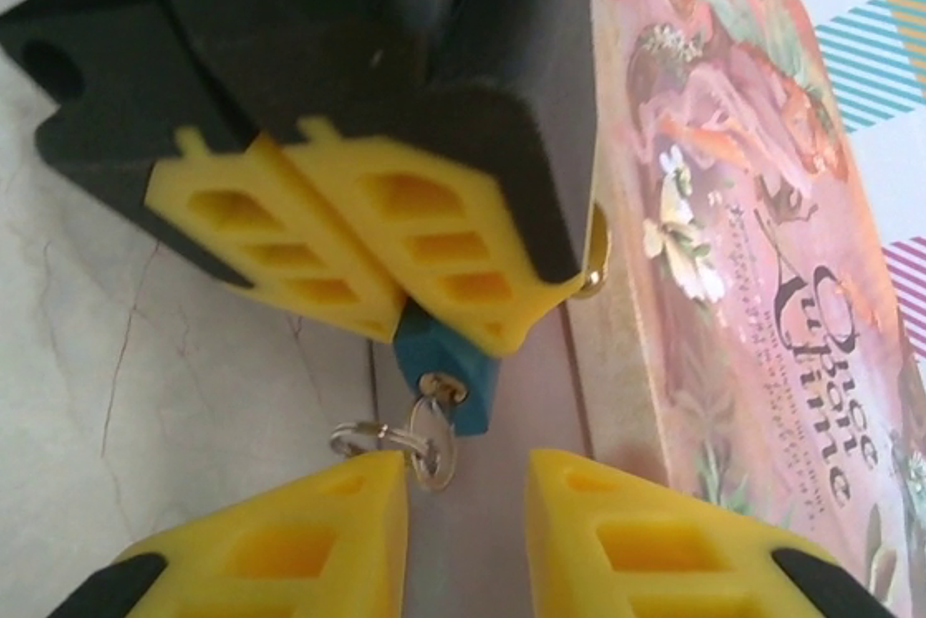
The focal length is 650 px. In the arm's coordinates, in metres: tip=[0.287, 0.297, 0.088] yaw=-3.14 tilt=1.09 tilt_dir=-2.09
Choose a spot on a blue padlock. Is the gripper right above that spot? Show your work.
Blue padlock: pixel (439, 366)
Where the gripper would land: (229, 500)
Error right in the image ≈ -0.002 m
Error up in the image ≈ 0.018 m
Image right, in the arm's axes = (cos(yaw), sin(yaw)) = (cos(-3.14), sin(-3.14)) = (-1.000, -0.002)
Image up, in the arm's axes = (-sin(yaw), cos(yaw)) = (0.002, -1.000)
Move = error right × image right + error up × image up = -0.002 × (-1.000, -0.002) + 0.018 × (0.002, -1.000) = (0.002, -0.018) m
Goal = tip + move = (0.287, 0.297) + (0.002, -0.018) = (0.289, 0.279) m
Distance to move = √(0.002² + (-0.018)²) = 0.018 m
Lined up (within 0.02 m)? 0.018 < 0.02, so yes
